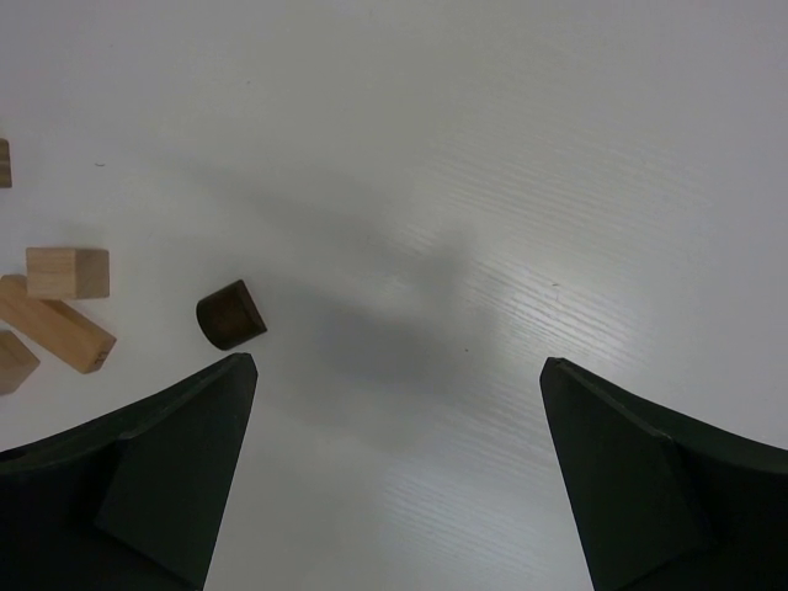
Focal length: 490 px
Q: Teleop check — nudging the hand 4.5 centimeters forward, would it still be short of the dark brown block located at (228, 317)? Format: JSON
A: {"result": true}
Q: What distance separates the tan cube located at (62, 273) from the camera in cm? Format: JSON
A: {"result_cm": 27.3}
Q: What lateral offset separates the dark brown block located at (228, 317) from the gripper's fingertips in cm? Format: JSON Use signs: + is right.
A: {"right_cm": -9.8}
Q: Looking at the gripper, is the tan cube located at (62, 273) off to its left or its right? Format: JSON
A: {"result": "left"}
